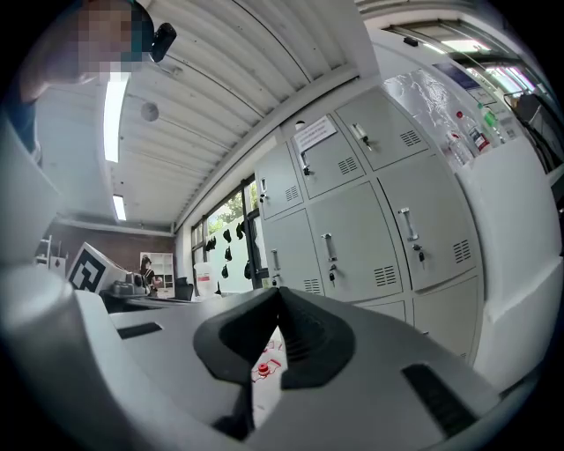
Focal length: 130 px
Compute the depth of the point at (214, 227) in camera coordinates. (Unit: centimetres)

The depth is 278cm.

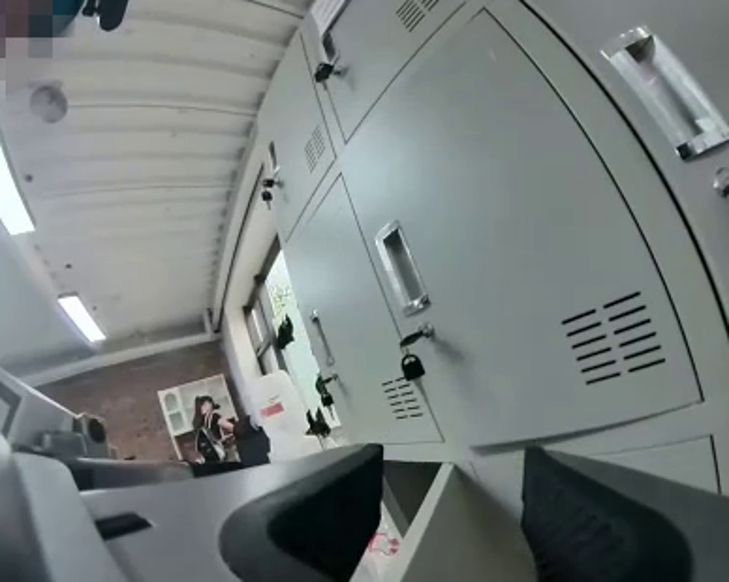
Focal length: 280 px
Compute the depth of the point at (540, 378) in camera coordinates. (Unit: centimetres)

The depth is 21cm.

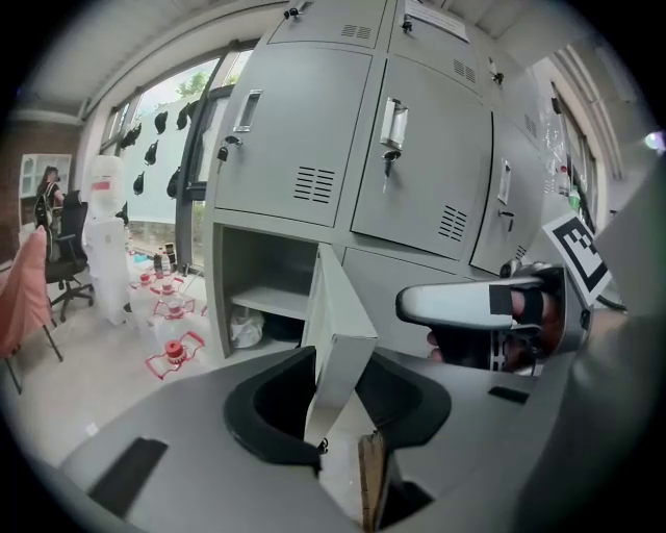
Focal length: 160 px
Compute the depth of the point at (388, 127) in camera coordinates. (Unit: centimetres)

The depth is 22cm.

